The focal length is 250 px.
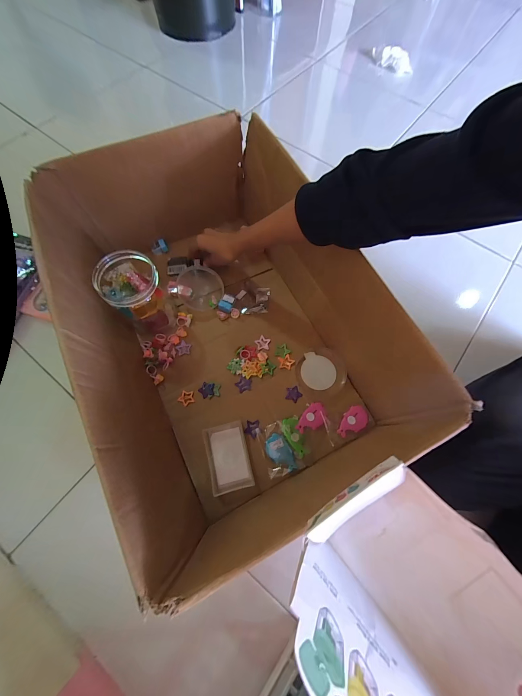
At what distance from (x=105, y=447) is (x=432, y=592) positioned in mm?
307

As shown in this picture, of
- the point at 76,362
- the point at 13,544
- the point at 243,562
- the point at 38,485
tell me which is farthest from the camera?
the point at 38,485

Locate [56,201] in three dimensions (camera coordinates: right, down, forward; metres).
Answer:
(-0.314, -0.225, 0.388)

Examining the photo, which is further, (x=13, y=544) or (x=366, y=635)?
(x=13, y=544)

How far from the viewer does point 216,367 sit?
1.524 ft

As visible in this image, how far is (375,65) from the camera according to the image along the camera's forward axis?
811 millimetres

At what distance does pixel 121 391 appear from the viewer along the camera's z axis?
350 mm

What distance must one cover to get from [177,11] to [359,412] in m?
1.286

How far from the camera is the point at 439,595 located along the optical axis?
0.644 feet

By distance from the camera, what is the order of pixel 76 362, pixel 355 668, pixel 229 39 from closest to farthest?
pixel 355 668, pixel 76 362, pixel 229 39

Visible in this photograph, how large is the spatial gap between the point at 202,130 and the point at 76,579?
712 millimetres

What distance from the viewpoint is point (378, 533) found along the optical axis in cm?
20.6

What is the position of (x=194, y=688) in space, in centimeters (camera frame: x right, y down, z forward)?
(-8.4, 42.9, 31.8)

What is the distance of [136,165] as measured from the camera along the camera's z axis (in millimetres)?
414

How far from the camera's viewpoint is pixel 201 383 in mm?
454

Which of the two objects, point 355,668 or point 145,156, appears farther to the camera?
point 145,156

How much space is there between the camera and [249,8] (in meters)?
0.918

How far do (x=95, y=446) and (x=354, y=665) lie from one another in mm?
245

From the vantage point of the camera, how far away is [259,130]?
38.4 centimetres

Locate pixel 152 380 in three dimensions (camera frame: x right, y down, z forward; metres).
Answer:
(-0.192, 0.057, 0.447)

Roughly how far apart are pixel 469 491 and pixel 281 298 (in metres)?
0.402

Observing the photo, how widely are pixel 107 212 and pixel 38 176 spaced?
10.1cm

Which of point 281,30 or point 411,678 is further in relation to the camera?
point 281,30
